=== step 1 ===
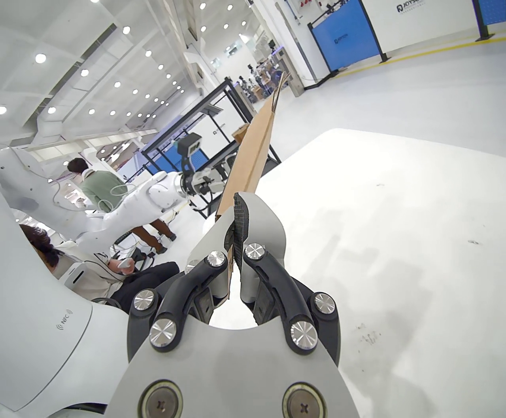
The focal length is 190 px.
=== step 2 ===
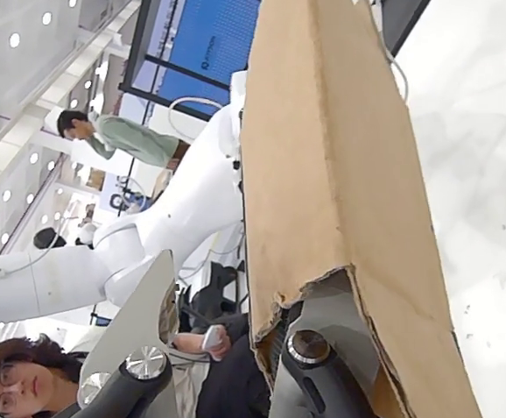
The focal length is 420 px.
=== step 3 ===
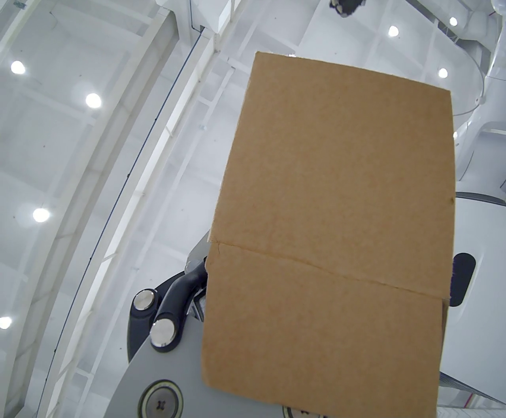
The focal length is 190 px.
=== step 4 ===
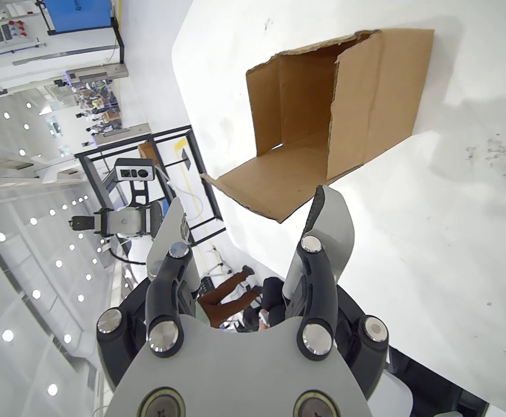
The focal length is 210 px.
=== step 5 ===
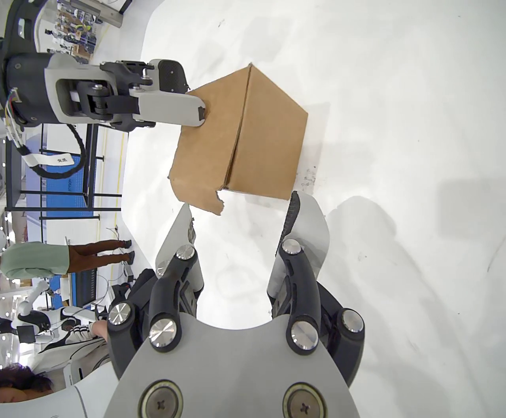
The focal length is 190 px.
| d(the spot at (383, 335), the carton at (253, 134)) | 167 millimeters. |
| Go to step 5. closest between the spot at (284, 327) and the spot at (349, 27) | The spot at (284, 327). |
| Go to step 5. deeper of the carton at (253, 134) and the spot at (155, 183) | The spot at (155, 183). |
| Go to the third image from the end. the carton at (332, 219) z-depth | 52 millimeters. |
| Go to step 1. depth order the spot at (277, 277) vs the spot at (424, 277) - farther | The spot at (424, 277). |
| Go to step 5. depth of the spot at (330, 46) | 152 millimeters. |
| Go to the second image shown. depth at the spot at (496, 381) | 271 millimeters. |
